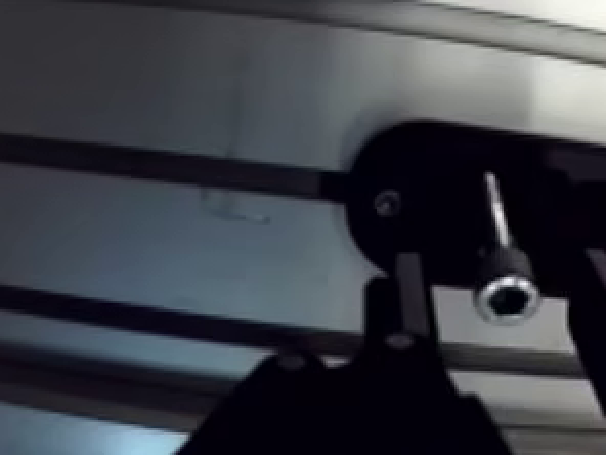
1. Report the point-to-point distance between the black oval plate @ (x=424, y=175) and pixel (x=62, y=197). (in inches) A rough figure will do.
4
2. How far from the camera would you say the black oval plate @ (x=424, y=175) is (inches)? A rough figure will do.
8
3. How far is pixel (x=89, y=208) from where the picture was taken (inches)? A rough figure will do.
9
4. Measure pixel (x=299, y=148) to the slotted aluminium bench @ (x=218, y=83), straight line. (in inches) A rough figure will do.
1
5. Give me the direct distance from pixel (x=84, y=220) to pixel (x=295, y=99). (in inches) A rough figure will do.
3
